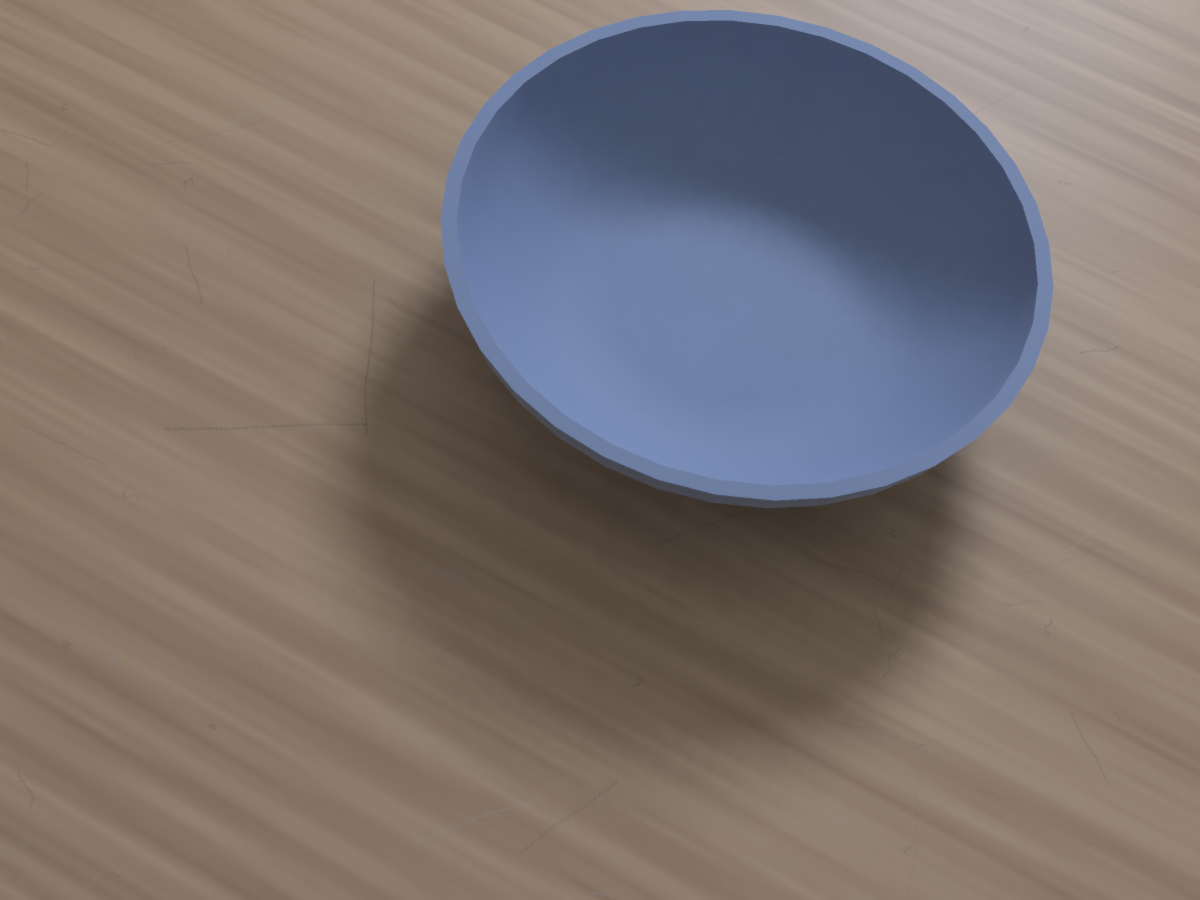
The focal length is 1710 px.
Prompt: What's the z-distance of the bowl at (746, 257) from the camera?
Response: 35.2 centimetres

Prompt: Could you estimate how far the point at (636, 452) is from the camera?
Response: 31.7 centimetres

Prompt: Quick one: the point at (670, 209) nearer the lens than the point at (52, 637)? True or false?
Response: false

Prompt: What's the distance to the point at (838, 309) from the camera position?
Response: 34.8 centimetres

Prompt: How much distance separates the camera from the point at (351, 268)?
Response: 34.6 centimetres

